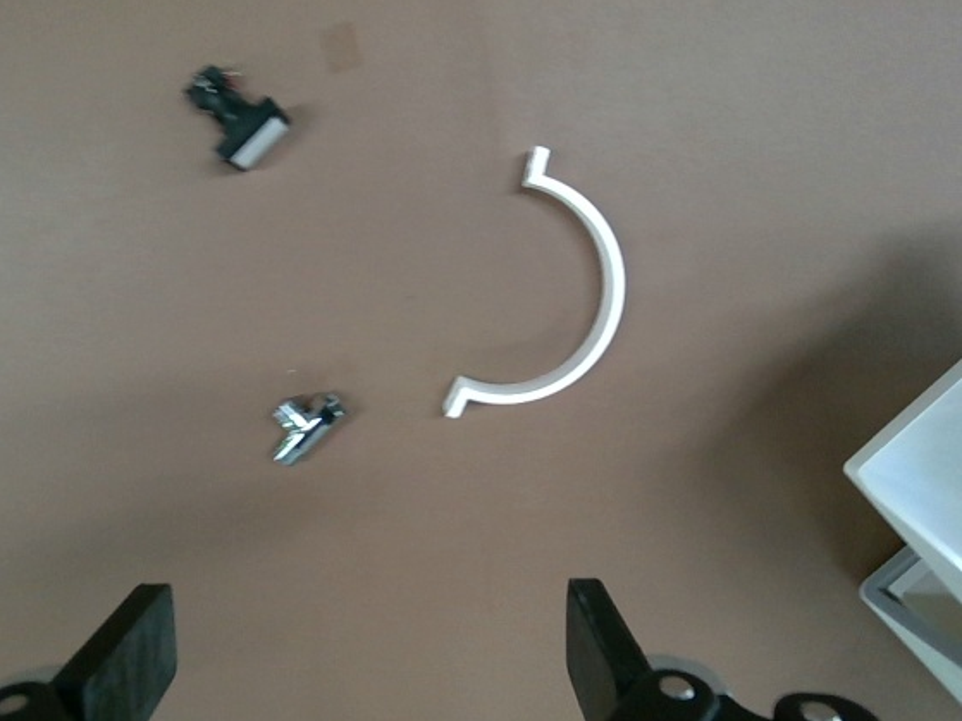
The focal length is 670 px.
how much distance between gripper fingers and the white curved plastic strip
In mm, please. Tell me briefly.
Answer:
I'd put it at 310 mm.
